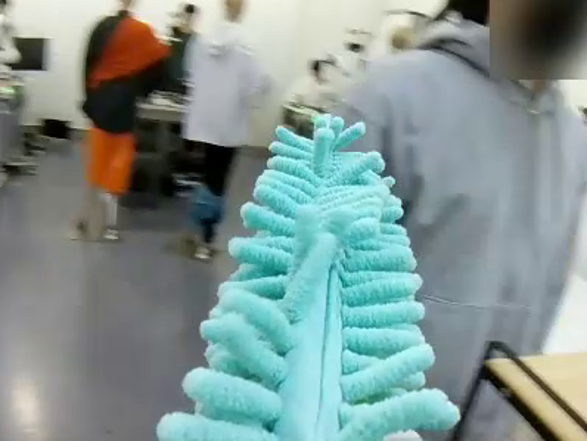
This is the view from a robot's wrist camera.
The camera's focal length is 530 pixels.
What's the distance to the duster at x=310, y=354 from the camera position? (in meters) Looks like 0.124m.
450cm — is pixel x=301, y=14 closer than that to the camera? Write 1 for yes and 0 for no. 0
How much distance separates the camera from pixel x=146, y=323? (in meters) Close to 2.717m.
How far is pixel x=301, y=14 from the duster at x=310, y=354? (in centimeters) Roughly 707.2cm.
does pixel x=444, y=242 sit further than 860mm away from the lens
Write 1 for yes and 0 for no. 0
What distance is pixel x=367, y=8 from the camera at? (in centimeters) Its depth is about 698.1cm.
